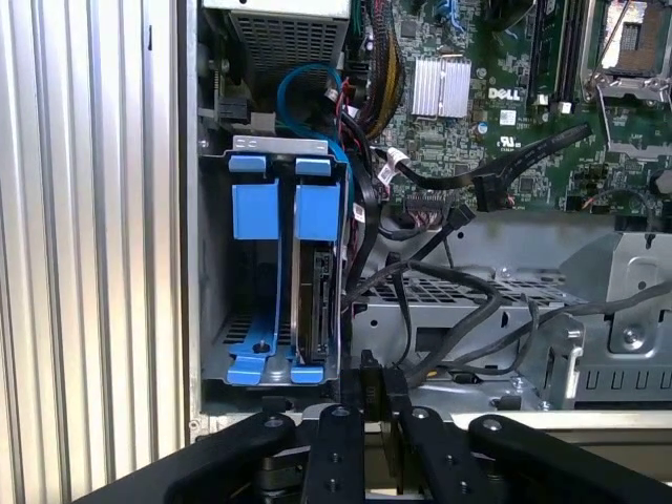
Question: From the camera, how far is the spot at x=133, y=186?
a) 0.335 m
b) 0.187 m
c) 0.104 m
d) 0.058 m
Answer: a)

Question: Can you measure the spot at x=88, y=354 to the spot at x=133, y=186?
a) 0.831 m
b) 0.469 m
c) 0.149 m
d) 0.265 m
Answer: c)

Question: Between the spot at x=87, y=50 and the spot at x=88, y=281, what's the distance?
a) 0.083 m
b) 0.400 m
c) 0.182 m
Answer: c)

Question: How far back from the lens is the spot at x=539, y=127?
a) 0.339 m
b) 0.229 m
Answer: a)

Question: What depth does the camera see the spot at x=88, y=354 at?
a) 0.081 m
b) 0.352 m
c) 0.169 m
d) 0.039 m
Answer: b)

